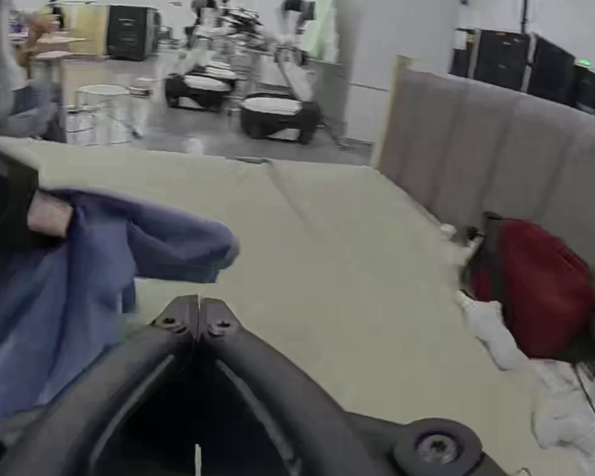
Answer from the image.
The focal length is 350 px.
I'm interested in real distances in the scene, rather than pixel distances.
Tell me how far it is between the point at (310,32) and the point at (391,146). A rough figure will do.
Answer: 2.3 metres.
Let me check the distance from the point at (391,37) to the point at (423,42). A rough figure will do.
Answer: 0.3 metres.
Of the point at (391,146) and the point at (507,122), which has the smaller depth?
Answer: The point at (507,122).
